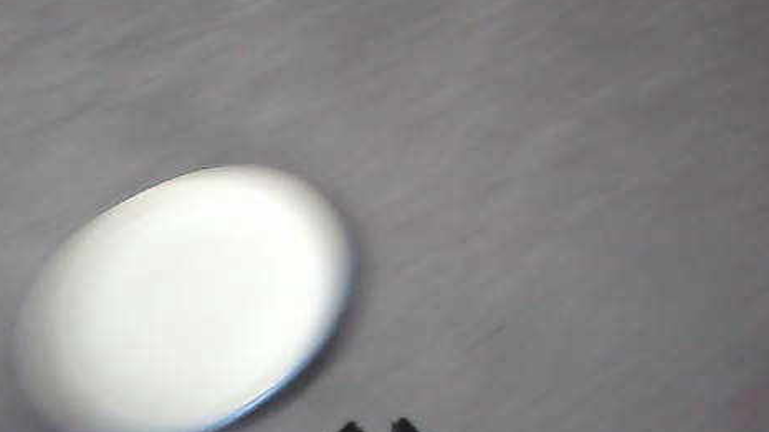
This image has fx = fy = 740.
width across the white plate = 25 cm
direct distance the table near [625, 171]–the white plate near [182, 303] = 33 cm
